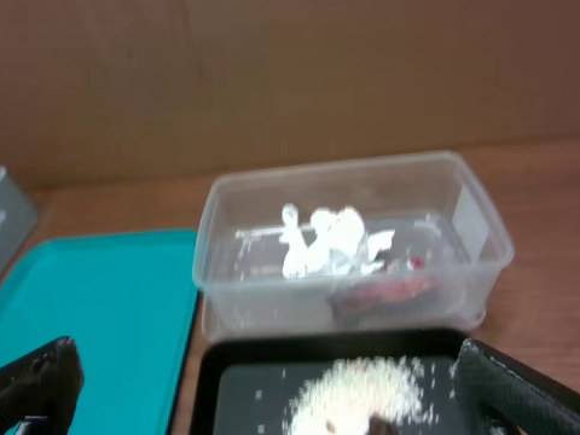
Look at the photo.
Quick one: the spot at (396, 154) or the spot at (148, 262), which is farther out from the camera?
The spot at (396, 154).
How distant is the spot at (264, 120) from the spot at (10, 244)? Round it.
47 centimeters.
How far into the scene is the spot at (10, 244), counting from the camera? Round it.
62 centimeters.
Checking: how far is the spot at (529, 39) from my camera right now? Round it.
57 centimeters.
